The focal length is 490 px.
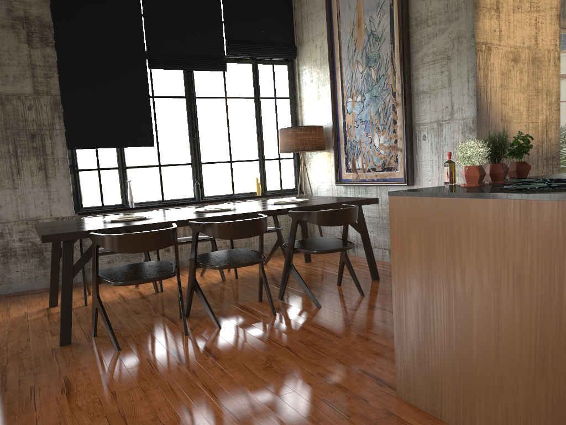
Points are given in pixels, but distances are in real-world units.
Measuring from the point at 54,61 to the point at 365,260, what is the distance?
17.0 ft

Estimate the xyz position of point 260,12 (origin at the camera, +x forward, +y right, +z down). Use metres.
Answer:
(8.08, -0.37, -3.56)

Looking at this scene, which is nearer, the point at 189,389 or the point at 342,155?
the point at 189,389

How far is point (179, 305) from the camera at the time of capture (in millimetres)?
4862

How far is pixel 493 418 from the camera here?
2387mm

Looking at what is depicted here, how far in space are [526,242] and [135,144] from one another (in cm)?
624

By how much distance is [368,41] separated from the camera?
22.1ft

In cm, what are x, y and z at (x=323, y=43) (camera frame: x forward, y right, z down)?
(777, 64, -292)

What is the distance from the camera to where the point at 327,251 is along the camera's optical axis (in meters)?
5.02

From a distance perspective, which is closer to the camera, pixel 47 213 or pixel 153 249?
pixel 153 249

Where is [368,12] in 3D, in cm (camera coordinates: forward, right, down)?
(666, 116, -293)

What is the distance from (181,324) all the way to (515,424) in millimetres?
3245

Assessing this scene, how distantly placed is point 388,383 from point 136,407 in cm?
163

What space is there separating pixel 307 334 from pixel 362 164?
358 centimetres

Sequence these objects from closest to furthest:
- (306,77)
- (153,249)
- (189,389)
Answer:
(189,389) < (153,249) < (306,77)

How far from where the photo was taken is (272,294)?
565 centimetres

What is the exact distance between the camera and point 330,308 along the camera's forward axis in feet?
16.2

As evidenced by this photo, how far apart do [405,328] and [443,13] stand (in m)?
4.27

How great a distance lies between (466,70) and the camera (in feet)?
17.9

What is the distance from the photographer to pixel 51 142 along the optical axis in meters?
6.73

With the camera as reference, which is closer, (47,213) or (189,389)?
(189,389)

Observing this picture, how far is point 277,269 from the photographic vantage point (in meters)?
7.05

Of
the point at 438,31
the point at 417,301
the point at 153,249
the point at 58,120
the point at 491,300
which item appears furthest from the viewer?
the point at 58,120
